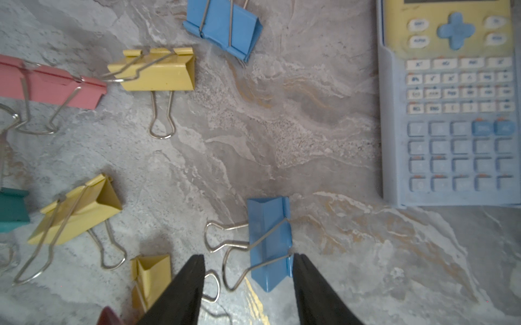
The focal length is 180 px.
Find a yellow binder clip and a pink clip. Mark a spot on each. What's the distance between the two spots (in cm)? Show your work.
Yellow binder clip: pixel (160, 71), depth ≈ 12.4 cm
Pink clip: pixel (51, 84), depth ≈ 10.8 cm
Offset across the image ≈ 5.8 cm
Depth offset = 12.4 - 10.8 = 1.6 cm
Distance = √(offset across the image² + depth offset²) = √(5.8² + 1.6²) = 6.0 cm
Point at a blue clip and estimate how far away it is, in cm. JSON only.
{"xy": [236, 35], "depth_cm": 12.4}
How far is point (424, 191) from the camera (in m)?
0.114
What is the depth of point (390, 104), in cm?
11.9
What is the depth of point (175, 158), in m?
0.134
